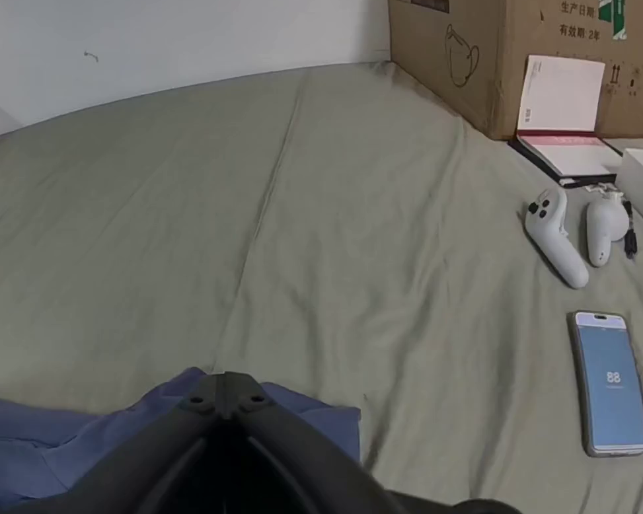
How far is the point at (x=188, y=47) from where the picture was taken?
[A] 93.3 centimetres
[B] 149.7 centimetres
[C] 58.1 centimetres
[A]
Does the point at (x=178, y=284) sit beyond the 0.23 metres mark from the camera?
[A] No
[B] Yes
[B]
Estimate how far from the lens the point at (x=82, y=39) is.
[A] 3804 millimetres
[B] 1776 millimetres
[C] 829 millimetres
[C]
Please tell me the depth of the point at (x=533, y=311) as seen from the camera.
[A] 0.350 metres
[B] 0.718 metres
[A]
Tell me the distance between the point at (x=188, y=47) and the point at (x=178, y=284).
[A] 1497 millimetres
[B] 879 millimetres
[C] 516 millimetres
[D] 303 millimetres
[B]
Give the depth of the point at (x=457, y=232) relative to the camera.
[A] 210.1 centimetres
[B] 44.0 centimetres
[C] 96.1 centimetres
[B]
